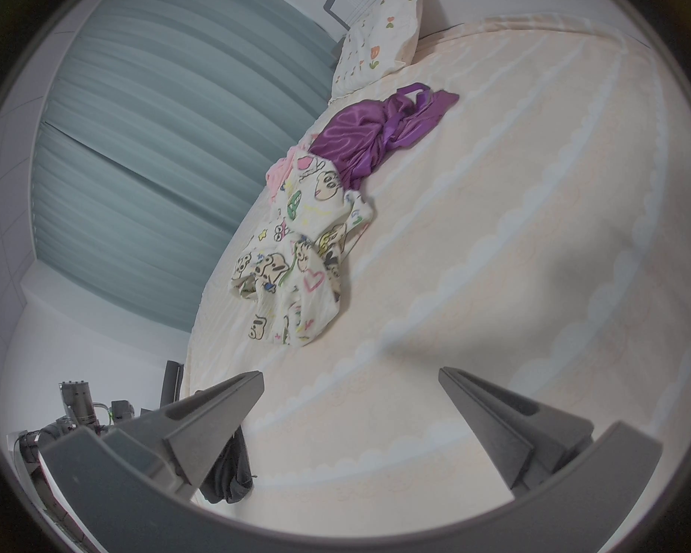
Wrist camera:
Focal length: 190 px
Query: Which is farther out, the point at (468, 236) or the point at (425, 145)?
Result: The point at (425, 145).
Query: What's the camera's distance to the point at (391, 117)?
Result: Roughly 21.0 centimetres.
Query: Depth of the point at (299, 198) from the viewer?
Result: Roughly 23.0 centimetres.
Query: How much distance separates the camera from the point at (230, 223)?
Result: Roughly 143.7 centimetres.
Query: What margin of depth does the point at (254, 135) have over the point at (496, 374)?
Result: Roughly 98.8 centimetres.
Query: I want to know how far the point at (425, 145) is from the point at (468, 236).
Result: Roughly 14.4 centimetres.
